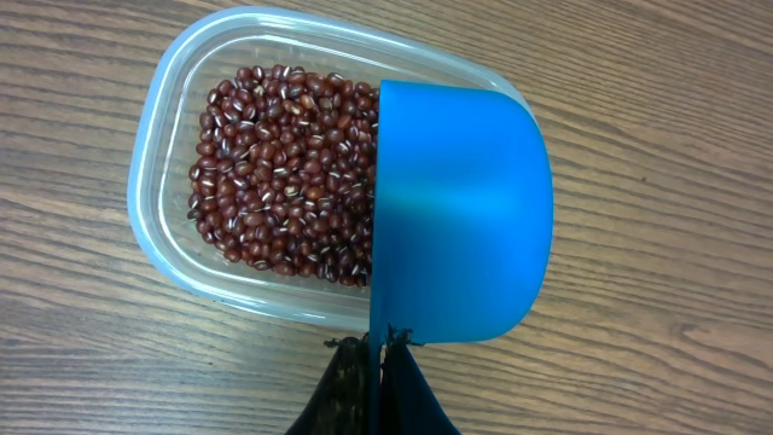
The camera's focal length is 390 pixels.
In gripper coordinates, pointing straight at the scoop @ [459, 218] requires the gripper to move up.
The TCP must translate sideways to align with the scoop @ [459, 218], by 2 centimeters to the right.
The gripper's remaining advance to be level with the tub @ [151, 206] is 6 centimeters.
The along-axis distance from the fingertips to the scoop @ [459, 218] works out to 4 centimeters.
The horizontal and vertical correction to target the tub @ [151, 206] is 8 centimeters to the left and 2 centimeters up.
